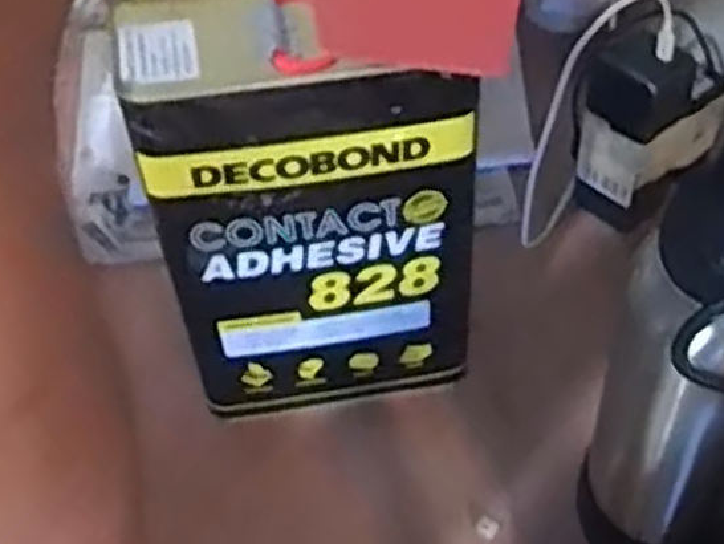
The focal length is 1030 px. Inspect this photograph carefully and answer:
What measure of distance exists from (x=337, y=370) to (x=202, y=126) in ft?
0.630

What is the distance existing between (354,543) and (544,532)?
10.7 centimetres

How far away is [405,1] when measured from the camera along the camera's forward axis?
46.0 centimetres

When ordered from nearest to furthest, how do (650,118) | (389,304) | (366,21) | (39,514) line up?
(39,514) → (366,21) → (389,304) → (650,118)

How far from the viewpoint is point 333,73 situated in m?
0.467

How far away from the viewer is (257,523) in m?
0.584

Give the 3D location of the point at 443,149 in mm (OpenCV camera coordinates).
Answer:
(40, -59, 504)

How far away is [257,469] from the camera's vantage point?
0.606 metres

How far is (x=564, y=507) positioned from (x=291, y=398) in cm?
17.7

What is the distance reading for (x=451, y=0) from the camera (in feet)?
1.512

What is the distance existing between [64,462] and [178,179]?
28.4 cm

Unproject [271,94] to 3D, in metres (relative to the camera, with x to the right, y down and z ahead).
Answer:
(-0.039, -0.077, 0.468)

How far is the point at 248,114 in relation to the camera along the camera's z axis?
0.472 meters

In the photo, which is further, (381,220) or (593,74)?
(593,74)

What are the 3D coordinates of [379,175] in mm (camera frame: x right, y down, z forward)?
(9, -46, 507)

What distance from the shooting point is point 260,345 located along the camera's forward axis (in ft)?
1.902

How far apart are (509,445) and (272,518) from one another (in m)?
0.145

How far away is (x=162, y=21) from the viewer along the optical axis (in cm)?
50.2

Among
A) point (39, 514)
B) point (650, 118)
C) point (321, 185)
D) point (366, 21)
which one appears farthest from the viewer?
point (650, 118)

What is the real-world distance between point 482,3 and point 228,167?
137 millimetres

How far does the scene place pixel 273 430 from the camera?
62.0 centimetres

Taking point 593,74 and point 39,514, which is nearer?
point 39,514

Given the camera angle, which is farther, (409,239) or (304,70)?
(409,239)
